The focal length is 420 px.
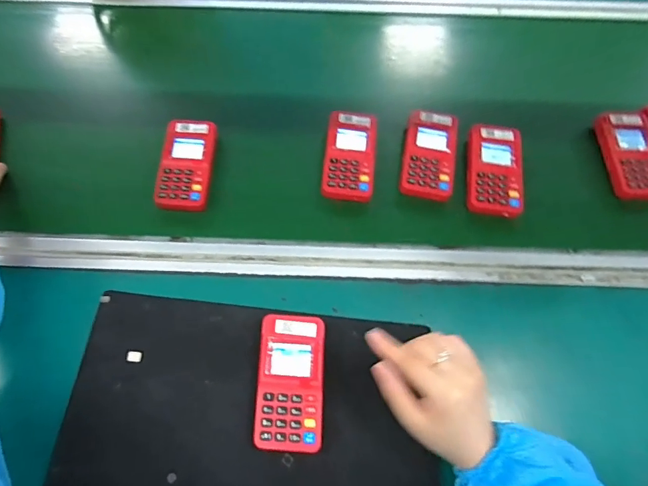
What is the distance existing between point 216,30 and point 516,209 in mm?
569

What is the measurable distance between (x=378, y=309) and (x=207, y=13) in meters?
0.577

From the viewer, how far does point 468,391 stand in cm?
34.9

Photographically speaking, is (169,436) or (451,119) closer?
(169,436)

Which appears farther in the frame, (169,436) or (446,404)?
(169,436)

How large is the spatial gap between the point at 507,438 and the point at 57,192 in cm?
58.6

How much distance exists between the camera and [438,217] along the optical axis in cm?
54.0

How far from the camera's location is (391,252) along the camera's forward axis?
500 millimetres

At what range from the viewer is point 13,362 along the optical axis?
41.3cm

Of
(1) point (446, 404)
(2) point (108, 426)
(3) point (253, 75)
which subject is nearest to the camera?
(1) point (446, 404)

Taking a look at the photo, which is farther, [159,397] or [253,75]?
[253,75]

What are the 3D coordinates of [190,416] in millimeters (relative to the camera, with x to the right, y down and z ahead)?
(-133, 172, 404)

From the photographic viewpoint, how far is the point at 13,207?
0.478 m

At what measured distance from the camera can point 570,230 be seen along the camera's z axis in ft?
1.952

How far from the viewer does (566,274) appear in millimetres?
509

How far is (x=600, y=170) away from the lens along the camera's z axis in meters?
0.572

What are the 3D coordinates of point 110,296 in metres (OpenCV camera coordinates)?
(-0.231, 0.058, 0.432)

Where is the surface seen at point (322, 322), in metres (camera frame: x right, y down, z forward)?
(-0.002, 0.080, 0.422)

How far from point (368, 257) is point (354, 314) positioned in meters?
0.074

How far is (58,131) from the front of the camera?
0.569m

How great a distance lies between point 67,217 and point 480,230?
1.756 ft

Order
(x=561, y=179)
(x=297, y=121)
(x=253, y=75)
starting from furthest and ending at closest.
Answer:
(x=297, y=121) > (x=253, y=75) > (x=561, y=179)
